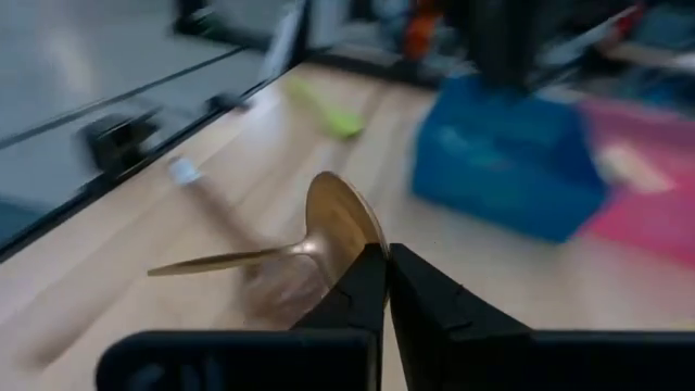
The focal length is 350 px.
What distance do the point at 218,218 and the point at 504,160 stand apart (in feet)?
1.185

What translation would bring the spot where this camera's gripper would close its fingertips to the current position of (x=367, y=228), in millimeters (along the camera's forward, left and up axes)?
(5, 5, 9)

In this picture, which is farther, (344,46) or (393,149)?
(344,46)

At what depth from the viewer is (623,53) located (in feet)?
5.738

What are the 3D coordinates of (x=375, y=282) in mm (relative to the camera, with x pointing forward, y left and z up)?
(77, -5, -18)

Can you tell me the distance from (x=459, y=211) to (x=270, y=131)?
247 millimetres

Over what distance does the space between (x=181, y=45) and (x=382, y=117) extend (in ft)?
9.951

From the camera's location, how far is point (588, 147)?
15.50 inches

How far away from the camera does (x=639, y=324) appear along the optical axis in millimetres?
277

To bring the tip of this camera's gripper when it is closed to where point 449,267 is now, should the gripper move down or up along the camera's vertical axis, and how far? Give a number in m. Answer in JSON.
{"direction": "down", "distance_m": 0.039}

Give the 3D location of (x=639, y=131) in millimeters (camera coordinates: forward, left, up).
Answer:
(518, -427, 100)

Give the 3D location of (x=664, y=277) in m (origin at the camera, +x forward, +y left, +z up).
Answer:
(0.325, -0.291, -0.073)

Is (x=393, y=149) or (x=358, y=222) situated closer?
(x=358, y=222)

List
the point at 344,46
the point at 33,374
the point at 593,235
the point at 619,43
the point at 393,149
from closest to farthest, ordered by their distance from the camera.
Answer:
1. the point at 33,374
2. the point at 593,235
3. the point at 393,149
4. the point at 344,46
5. the point at 619,43

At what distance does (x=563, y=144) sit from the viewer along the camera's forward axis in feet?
1.579

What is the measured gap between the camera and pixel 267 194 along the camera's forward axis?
13.52 inches

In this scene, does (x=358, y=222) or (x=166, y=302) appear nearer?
(x=358, y=222)

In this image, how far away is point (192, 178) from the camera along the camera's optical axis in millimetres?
335

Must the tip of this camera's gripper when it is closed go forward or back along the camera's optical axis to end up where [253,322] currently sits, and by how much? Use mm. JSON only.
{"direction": "forward", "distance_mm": 125}

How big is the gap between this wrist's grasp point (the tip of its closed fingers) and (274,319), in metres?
0.155

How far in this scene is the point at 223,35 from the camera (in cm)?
70.4

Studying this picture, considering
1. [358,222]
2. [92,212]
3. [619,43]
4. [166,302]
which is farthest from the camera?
[619,43]

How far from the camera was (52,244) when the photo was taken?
0.857ft

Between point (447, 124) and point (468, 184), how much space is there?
0.204 metres

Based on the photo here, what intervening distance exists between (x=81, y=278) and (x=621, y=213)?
0.457 metres

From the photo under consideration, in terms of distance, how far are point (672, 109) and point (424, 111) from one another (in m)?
2.979

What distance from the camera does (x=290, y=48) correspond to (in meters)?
0.615
